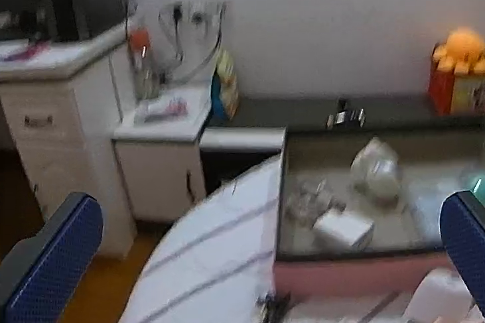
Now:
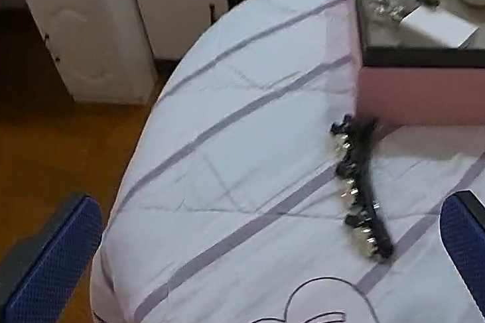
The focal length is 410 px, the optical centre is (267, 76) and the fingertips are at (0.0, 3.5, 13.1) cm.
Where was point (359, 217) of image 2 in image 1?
out of view
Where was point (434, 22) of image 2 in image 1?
[338, 223]
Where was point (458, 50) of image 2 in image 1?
[347, 251]
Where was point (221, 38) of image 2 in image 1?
[187, 233]
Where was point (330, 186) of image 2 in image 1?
out of view
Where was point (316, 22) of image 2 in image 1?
[256, 221]
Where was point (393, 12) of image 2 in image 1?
[311, 214]
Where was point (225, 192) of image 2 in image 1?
out of view
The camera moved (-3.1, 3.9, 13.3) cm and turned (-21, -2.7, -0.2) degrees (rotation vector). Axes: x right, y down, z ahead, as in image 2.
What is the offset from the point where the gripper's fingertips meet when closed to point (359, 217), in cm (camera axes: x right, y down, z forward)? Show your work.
Same point in image 1: out of view, so can't triangulate
Depth by eye ~ 19.3 cm
Right of the camera ~ 4.6 cm
Down from the camera ~ 7.1 cm
Offset = (right, down, depth) - fingertips = (4.6, 7.1, 19.3) - (0.0, 3.5, 13.1) = (4.6, 3.6, 6.2) cm
Is that point where the fingertips would close? no
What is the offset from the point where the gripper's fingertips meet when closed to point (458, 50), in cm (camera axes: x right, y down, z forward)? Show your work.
Same point in image 1: (347, 251)
Lens distortion: too large to triangulate
Depth by eye ~ 21.2 cm
Right of the camera ~ 10.7 cm
Down from the camera ~ -1.5 cm
Offset = (right, down, depth) - fingertips = (10.7, -1.5, 21.2) - (0.0, 3.5, 13.1) = (10.7, -5.0, 8.1) cm
Is that point where the fingertips would close? no
